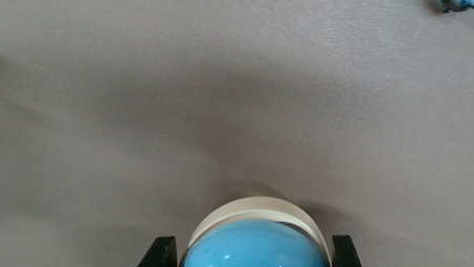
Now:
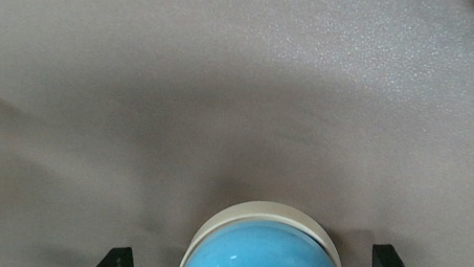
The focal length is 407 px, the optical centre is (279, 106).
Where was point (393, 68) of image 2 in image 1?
[330, 16]
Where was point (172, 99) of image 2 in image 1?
[139, 46]
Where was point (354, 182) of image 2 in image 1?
[297, 116]
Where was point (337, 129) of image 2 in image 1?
[282, 70]
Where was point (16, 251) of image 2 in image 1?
[8, 181]
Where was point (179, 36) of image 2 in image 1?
out of view
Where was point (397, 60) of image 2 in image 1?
[332, 9]
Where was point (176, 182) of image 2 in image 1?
[144, 118]
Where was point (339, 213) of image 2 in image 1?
[285, 143]
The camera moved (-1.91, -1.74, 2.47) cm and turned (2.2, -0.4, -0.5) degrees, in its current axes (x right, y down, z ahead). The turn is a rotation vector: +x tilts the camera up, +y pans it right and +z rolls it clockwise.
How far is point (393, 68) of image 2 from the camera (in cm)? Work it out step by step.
Same point in image 1: (330, 16)
Lens distortion: small
Without the rotation = (330, 16) rotated by (-2.2, 0.4, 0.5) degrees = (333, 33)
Shift in x = 333 - 393 = -60 px
Pixels from centre = 333 - 279 = 54 px
Depth = (focal length × move right - pixels from centre × move ahead) / shift = (407 × (-1.91) - 54 × 2.47) / (-60) = (-777.37 - 133.38) / (-60) = -910.75 / (-60) = 15.2 cm
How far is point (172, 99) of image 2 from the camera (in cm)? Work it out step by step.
Same point in image 1: (139, 46)
Lens distortion: small
Without the rotation = (139, 46) rotated by (-2.2, 0.4, 0.5) degrees = (143, 61)
Shift in y = 61 - 99 = -38 px
Pixels from centre = 61 - 106 = -45 px
Depth = (focal length × move down - pixels from centre × move ahead) / shift = (407 × (-1.74) - (-45) × 2.47) / (-38) = (-708.18 - (-111.15)) / (-38) = -597.03 / (-38) = 15.7 cm
